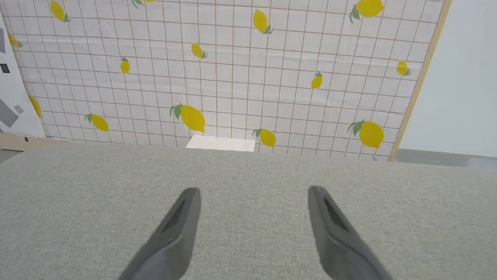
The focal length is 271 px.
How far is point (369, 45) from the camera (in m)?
0.736
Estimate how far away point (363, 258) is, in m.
0.073
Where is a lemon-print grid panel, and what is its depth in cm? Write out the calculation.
Position in the image: (222, 59)
Endpoints: (20, 73), (425, 73)
Size in the image = 425 - 20 = 405 px
True size ≈ 127.3 cm
Depth = focal length * true size / size in the image = 271 * 127.3 / 405 = 85.2 cm
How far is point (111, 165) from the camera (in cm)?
36.2
